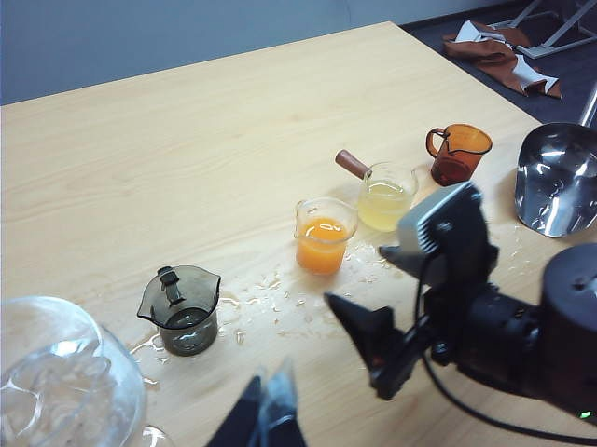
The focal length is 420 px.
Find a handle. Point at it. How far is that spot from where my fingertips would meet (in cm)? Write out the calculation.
Where the fingertips would meet: pixel (265, 394), depth ~ 9.5 cm
Handle: pixel (347, 160), depth ~ 49.7 cm
Forward = object depth - fingertip depth = 49.7 - 9.5 = 40.2 cm
Right of the fingertips ~ 5.8 cm
Down from the fingertips ~ -11.3 cm
Straight-line distance = sqrt(forward**2 + right**2 + down**2) = sqrt(40.2**2 + 5.8**2 + (-11.3)**2) = 42.2 cm
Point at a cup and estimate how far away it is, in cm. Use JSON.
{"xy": [465, 143], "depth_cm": 52.9}
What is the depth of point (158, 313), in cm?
35.4
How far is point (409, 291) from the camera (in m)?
0.437
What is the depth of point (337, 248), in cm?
41.5
